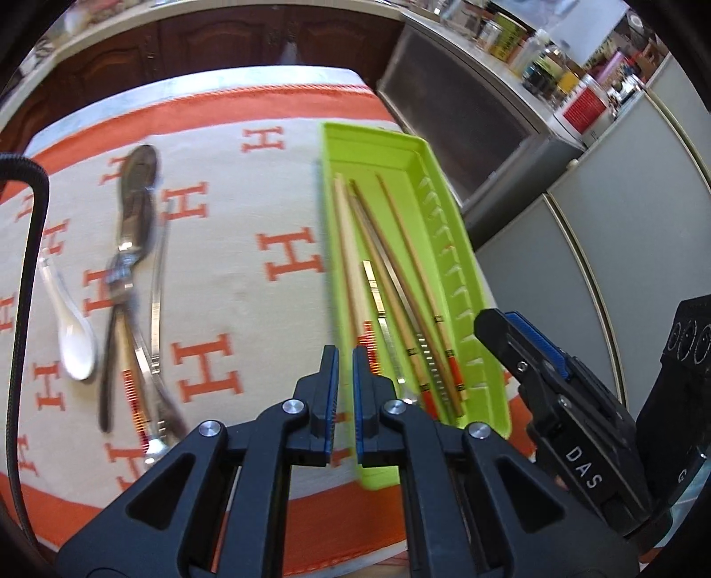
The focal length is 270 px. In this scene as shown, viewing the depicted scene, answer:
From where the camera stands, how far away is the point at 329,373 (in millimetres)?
99

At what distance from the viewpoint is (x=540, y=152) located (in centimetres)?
40.7

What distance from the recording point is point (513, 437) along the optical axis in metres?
0.20

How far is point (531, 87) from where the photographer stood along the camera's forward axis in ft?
1.41

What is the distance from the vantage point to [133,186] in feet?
0.60

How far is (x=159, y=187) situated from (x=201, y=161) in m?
0.05

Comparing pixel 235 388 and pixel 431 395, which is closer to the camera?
pixel 235 388

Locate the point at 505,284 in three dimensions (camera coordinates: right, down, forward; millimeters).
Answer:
(374, 16, 574)

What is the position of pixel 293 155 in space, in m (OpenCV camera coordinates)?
(-0.059, -0.132, 0.270)

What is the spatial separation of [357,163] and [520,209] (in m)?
0.50

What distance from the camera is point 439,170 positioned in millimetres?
248

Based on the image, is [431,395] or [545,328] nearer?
[431,395]

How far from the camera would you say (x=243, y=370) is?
0.17 metres

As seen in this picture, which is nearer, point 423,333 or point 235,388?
point 235,388

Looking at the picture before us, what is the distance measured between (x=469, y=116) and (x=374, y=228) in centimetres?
52.8

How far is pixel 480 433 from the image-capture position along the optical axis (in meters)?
0.06

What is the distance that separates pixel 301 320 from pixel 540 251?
0.52 meters

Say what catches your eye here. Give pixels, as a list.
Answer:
- white ceramic soup spoon [73, 338]
